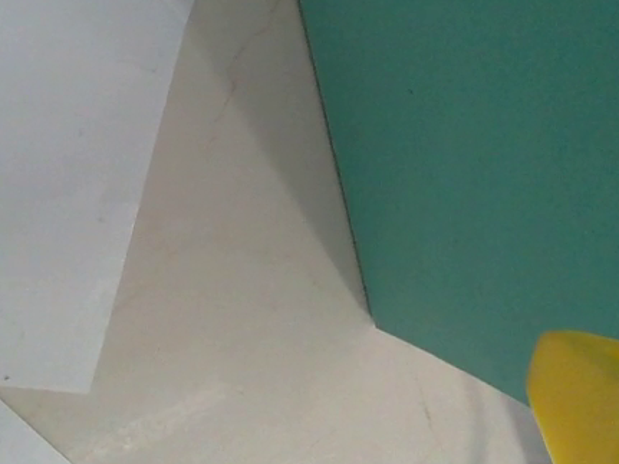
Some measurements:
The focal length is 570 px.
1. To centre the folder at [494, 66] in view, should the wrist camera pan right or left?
right
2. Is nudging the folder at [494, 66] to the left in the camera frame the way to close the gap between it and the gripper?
yes
